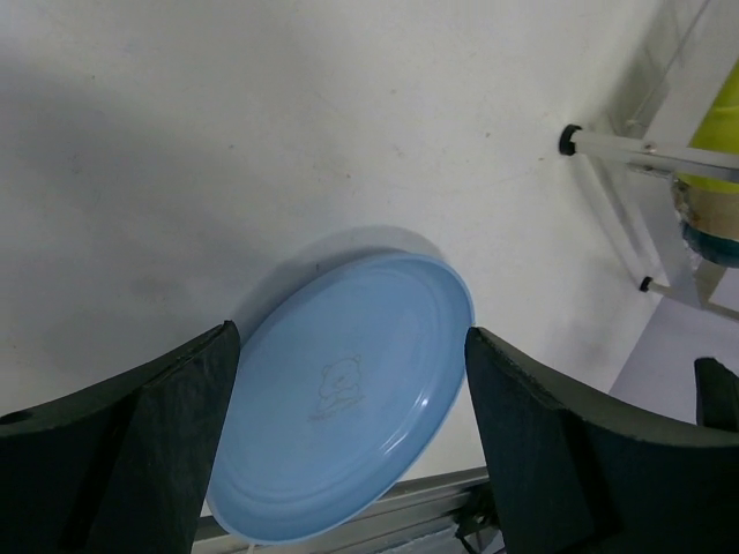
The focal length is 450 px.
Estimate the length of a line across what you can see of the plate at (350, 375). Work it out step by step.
Real span ~ 19.3 cm
Opposite edges: (225, 529), (443, 263)
Apparent span = sqrt((443 - 225)**2 + (529 - 263)**2) = 344 px
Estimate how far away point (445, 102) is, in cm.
25.6
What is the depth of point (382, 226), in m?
0.264
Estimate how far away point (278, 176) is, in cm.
20.9
